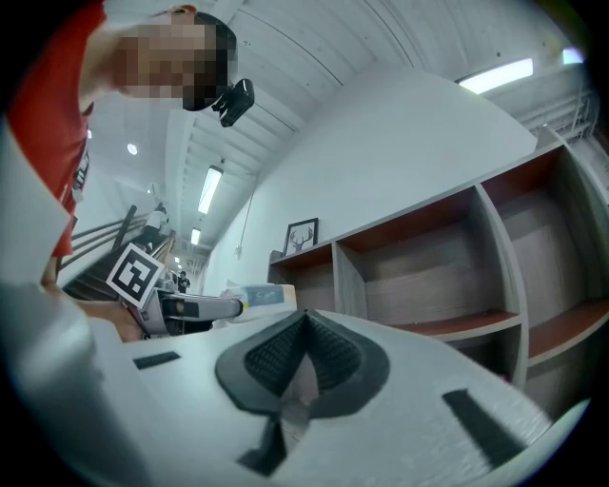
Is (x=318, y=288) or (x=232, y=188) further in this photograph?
(x=232, y=188)

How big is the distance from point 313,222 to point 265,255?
18.55 inches

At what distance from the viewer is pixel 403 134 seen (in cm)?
41.5

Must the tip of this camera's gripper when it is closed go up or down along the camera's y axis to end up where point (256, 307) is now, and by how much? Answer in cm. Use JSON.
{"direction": "down", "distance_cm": 5.3}

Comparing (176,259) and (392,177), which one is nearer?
(392,177)

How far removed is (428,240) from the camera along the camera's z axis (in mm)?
281

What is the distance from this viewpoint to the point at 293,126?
57.12 inches

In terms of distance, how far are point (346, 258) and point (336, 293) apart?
9.7 cm

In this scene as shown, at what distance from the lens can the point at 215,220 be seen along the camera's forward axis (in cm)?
328.3

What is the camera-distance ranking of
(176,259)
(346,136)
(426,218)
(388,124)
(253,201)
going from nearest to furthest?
(426,218) < (388,124) < (346,136) < (253,201) < (176,259)

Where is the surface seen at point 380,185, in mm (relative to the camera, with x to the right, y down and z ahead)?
(258, -189, 447)

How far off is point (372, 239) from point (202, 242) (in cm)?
558.5

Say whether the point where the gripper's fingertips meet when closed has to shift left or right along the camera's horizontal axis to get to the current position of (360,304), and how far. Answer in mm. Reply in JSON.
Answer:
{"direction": "right", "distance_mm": 142}

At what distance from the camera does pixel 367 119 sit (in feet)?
1.95

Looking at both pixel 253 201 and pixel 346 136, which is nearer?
pixel 346 136

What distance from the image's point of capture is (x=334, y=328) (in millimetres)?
79

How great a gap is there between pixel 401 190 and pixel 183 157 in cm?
276.1

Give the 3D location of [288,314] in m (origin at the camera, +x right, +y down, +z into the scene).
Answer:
(-0.013, 0.056, 0.100)

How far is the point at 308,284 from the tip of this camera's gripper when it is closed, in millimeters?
436

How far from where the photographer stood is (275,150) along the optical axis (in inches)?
69.16

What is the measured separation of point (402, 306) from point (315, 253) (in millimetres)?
267

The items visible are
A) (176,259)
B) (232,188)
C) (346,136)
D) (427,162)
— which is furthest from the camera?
(176,259)

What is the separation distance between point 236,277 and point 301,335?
1410 millimetres

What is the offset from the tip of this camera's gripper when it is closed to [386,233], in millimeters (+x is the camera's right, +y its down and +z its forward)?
(190, -67, 192)

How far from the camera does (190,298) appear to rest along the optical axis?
0.479 ft

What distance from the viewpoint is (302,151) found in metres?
1.07

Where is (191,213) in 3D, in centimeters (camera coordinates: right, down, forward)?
(-287.4, -65.9, 304.5)
